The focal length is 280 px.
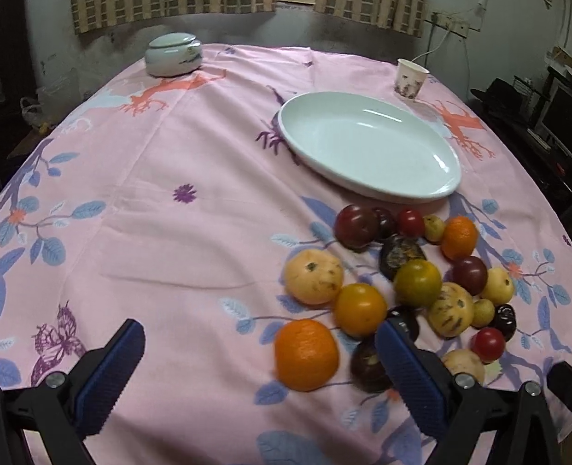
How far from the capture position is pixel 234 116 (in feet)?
1.273

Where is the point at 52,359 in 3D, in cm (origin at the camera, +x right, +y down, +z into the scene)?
(-17.6, 9.8, 14.5)

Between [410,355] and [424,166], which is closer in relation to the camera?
[410,355]

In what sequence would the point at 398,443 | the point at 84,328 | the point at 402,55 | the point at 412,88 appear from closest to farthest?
1. the point at 398,443
2. the point at 84,328
3. the point at 412,88
4. the point at 402,55

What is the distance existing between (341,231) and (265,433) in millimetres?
169

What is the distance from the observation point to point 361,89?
0.536m

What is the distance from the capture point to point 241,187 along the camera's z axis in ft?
0.963

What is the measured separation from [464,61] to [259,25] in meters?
1.014

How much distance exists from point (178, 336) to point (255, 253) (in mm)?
95

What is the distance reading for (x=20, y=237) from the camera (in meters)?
0.211

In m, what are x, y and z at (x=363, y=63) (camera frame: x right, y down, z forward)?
(0.224, -0.467, 0.667)

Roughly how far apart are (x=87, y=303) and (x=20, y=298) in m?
0.085

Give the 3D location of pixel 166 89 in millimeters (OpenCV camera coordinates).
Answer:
(-227, -283, 467)

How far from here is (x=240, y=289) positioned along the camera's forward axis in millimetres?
216

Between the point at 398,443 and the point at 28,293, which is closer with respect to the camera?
the point at 398,443

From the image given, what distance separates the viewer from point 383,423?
0.473ft

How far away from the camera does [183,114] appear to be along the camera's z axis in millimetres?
391

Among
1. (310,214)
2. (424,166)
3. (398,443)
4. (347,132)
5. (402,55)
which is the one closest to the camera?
(398,443)

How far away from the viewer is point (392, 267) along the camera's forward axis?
0.744 ft

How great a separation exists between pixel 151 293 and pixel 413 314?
0.673 feet

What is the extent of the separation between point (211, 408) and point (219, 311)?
0.242 ft

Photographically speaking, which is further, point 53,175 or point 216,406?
point 53,175

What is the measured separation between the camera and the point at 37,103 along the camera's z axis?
0.732 metres
